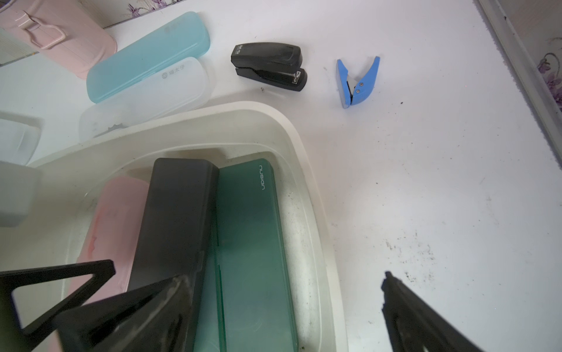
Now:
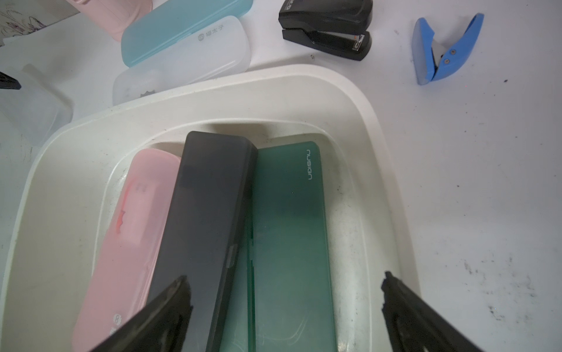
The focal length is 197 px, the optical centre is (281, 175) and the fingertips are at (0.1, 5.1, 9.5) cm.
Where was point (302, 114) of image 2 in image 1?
[253, 137]
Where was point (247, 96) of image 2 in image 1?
[205, 126]
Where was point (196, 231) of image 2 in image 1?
[166, 245]
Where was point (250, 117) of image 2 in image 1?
[210, 142]
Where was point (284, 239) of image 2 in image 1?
[246, 242]
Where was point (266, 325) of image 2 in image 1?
[233, 318]
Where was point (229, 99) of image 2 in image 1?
[190, 130]
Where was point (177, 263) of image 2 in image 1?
[149, 276]
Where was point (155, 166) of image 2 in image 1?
[125, 192]
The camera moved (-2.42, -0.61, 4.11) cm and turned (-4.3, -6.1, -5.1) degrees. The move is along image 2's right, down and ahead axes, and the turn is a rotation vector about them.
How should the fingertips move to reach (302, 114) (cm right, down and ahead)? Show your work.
Same point in image 1: (253, 137)
Lens distortion: small
With the camera's turn undone = (253, 137) rotated by (4.3, 6.1, 5.1) degrees = (278, 120)
Shift in x = 278 - 302 = -24 px
Pixels from centre = 278 - 281 = -3 px
Depth = (focal length * move right - pixels from centre * move ahead) / shift = (197 * (-2.42) - (-3) * 4.11) / (-24) = (-476.74 - (-12.33)) / (-24) = -464.41 / (-24) = 19.4 cm
Right of the camera: about 2.0 cm
Down from the camera: about -5.5 cm
From the fingertips = (right, down, depth) - fingertips = (2.0, -5.5, 19.4) - (0.1, 5.1, 9.5) = (1.9, -10.6, 9.9) cm
Is that point where the fingertips would close? no
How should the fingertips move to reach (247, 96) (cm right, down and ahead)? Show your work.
Same point in image 1: (205, 126)
Lens distortion: small
With the camera's turn undone = (205, 126) rotated by (4.3, 6.1, 5.1) degrees = (232, 106)
Shift in x = 232 - 247 = -15 px
Pixels from centre = 232 - 281 = -49 px
Depth = (focal length * move right - pixels from centre * move ahead) / shift = (197 * (-2.42) - (-49) * 4.11) / (-15) = (-476.74 - (-201.39)) / (-15) = -275.35 / (-15) = 18.4 cm
Right of the camera: about -3.2 cm
Down from the camera: about -6.8 cm
From the fingertips = (right, down, depth) - fingertips = (-3.2, -6.8, 18.4) - (0.1, 5.1, 9.5) = (-3.3, -11.9, 8.9) cm
Is that point where the fingertips would close? no
